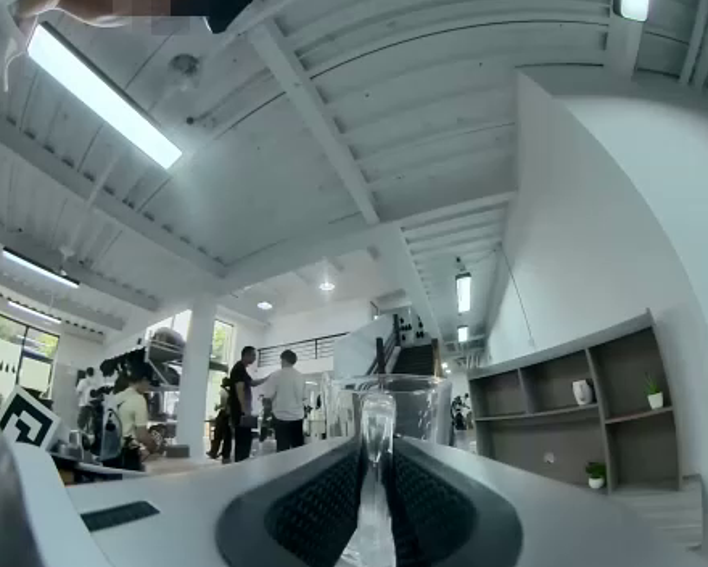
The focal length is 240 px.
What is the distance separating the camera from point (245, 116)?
4.814 ft

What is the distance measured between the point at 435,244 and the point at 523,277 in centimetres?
107.3

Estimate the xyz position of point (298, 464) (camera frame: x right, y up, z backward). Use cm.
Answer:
(-2.1, -6.3, -7.2)

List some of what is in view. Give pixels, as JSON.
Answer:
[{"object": "glass handle", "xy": [374, 484]}]

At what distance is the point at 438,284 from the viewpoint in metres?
3.59

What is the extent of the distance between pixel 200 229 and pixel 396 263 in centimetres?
216.9

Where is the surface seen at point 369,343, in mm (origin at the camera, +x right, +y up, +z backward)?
(342, -1394, -5469)

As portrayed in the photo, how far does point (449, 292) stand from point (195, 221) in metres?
3.63

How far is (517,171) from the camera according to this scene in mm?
1707

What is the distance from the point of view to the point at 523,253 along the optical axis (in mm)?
1987

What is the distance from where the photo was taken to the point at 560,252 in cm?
126.6

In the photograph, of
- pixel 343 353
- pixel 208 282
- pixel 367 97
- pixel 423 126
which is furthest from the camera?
pixel 343 353

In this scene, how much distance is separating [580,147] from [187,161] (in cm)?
255.5

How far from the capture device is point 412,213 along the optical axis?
2.08 metres

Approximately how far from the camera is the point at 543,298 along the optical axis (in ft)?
5.52

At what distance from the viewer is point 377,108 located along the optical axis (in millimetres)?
1478

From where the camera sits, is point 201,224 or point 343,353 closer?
point 201,224

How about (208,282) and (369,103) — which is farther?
(208,282)
